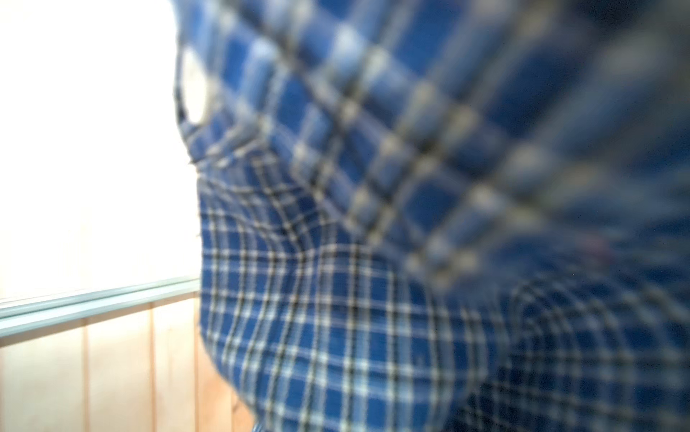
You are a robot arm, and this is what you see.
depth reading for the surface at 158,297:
34.3 cm.
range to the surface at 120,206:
33.9 cm.
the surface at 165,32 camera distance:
37.4 cm.
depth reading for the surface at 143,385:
36.6 cm.
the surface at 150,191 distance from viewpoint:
36.8 cm.
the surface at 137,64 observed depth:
34.9 cm.
